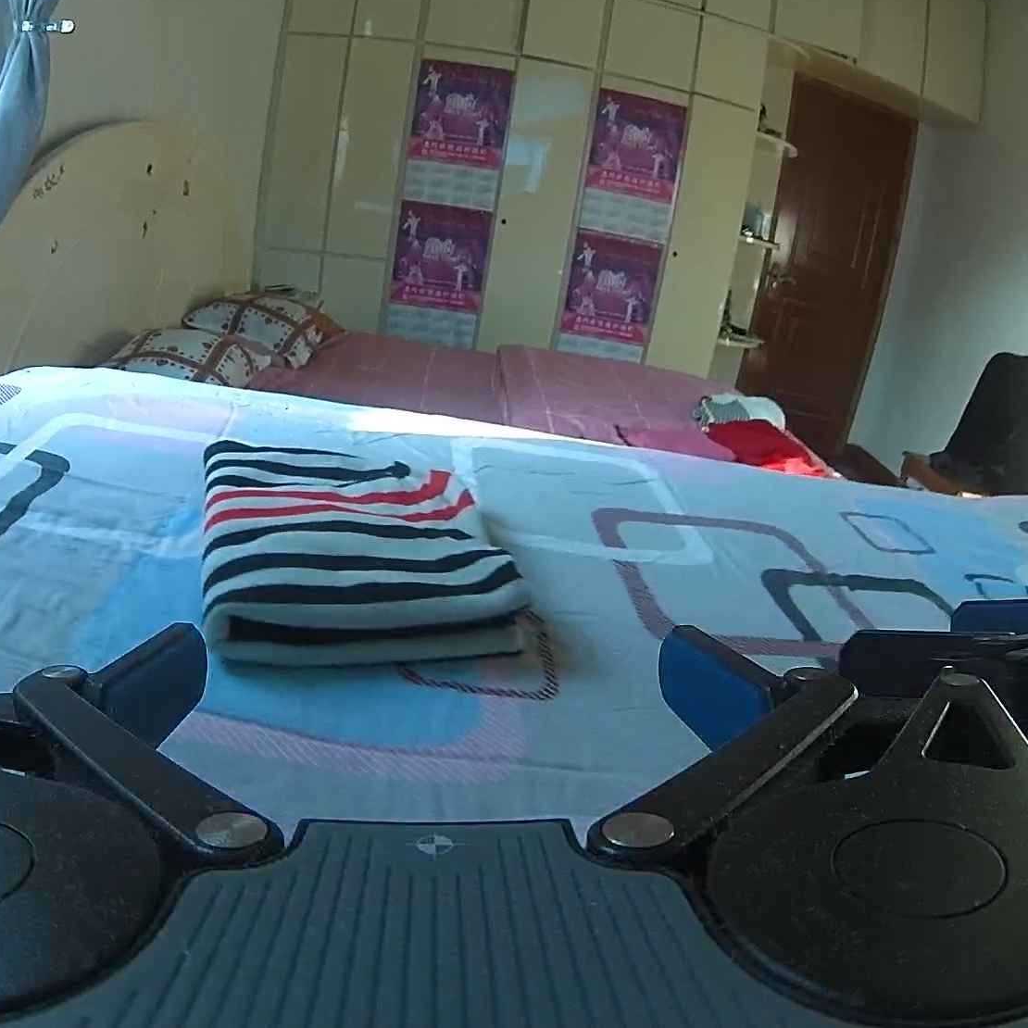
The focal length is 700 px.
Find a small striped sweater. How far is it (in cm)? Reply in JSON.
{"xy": [334, 557], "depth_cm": 47.4}
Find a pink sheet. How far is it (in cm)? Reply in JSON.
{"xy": [366, 369], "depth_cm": 211.6}
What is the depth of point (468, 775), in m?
0.37
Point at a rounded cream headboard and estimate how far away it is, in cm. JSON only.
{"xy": [113, 231], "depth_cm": 149.8}
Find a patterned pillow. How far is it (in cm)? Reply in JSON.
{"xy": [206, 357], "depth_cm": 149.5}
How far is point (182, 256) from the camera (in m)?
1.96
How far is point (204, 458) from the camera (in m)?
0.64
